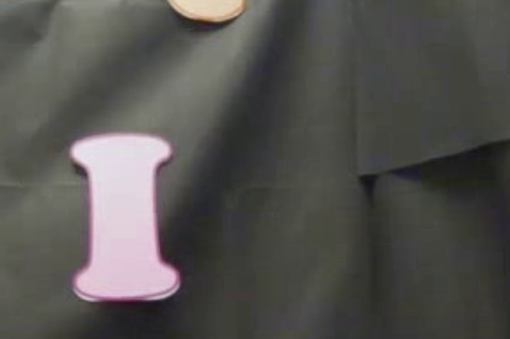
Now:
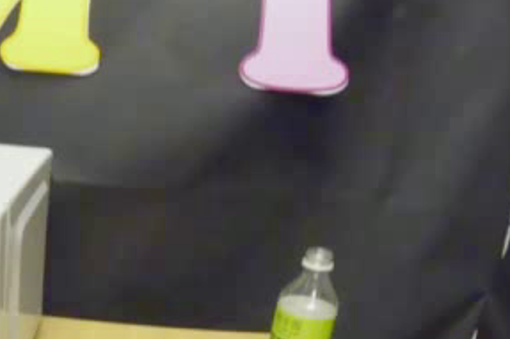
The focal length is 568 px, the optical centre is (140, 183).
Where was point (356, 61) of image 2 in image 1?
[188, 260]
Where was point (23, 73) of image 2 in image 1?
out of view
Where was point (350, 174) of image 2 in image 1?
out of view
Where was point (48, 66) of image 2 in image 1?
out of view
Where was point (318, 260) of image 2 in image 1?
out of view
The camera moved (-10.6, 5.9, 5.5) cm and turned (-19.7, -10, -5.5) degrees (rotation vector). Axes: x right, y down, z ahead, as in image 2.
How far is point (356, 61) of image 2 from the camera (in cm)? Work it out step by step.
Same point in image 1: (188, 260)
Lens distortion: too large to triangulate
Depth by eye ≈ 87.4 cm
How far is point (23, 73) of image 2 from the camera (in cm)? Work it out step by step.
Same point in image 1: out of view, so can't triangulate
Depth by eye ≈ 85.2 cm
